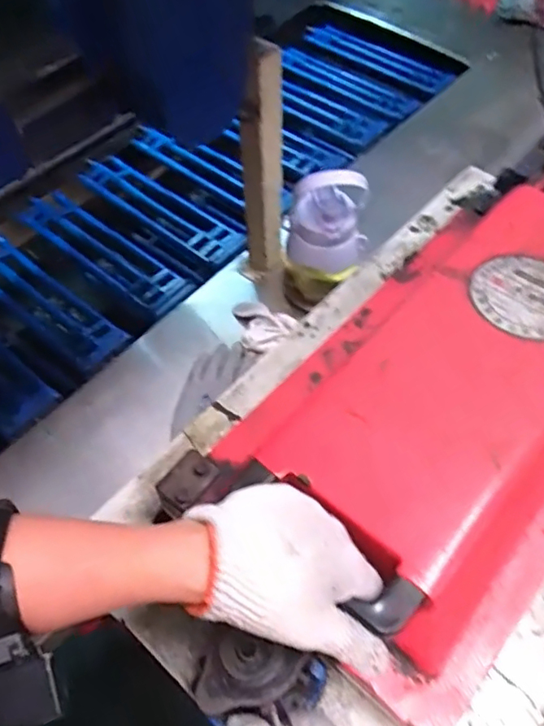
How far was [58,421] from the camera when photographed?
0.754 m

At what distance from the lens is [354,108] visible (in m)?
1.189

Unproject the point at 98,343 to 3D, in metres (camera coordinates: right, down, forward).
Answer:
(-0.267, -0.030, 0.865)

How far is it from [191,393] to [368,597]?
45.6 cm

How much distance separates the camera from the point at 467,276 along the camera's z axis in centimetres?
51.2

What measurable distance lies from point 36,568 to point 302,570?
0.493 feet

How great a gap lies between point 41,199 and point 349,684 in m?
0.972

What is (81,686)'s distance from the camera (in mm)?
1011

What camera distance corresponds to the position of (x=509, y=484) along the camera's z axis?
1.350 ft

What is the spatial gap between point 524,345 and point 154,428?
1.553 ft

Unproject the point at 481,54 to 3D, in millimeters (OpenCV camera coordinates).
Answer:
(463, -682, 1273)

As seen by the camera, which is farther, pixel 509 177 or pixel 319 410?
pixel 509 177

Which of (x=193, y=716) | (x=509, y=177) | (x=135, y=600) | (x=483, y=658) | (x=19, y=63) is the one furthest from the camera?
(x=193, y=716)

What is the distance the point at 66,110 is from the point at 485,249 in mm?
410

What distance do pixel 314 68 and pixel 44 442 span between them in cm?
96.6

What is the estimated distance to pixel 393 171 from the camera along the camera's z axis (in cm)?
102.7

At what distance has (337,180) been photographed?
2.306ft

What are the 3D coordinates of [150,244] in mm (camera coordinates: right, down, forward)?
(-268, -260, 1241)

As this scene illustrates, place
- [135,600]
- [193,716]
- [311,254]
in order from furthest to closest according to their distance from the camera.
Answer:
1. [193,716]
2. [311,254]
3. [135,600]

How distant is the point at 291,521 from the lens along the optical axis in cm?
35.7

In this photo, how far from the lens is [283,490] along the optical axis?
0.386m

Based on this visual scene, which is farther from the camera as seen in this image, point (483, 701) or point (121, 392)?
point (121, 392)

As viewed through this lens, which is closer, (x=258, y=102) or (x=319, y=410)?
(x=319, y=410)
